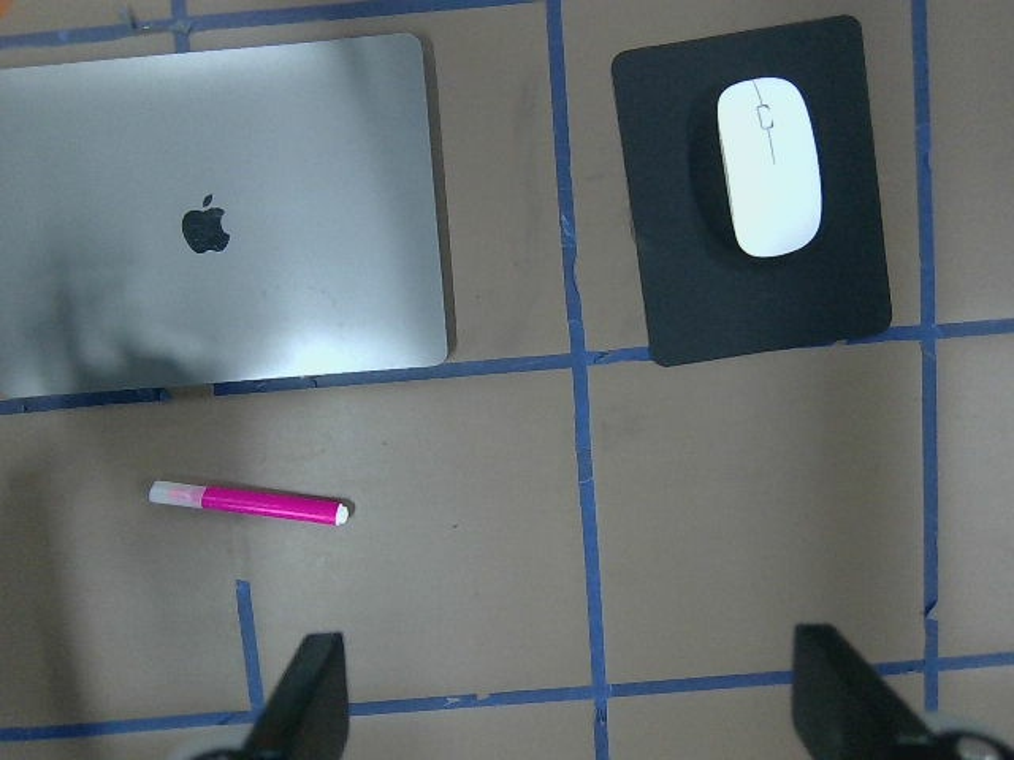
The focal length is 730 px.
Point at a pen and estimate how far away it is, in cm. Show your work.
Location: (198, 497)
Opposite edges: (151, 490), (349, 514)
Span in pixels = sqrt((349 - 151)^2 + (514 - 490)^2) = 199 px
Real span: about 13.9 cm
Depth = focal length * real span / span in pixels = 730 * 13.9 / 199 = 51.0 cm
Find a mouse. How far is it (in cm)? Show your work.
Location: (766, 127)
Opposite edges: (757, 78), (784, 253)
Span in pixels = sqrt((784 - 757)^2 + (253 - 78)^2) = 177 px
Real span: about 11.2 cm
Depth = focal length * real span / span in pixels = 730 * 11.2 / 177 = 46.2 cm
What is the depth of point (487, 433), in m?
0.506
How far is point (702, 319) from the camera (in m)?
0.498
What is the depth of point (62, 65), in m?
0.473
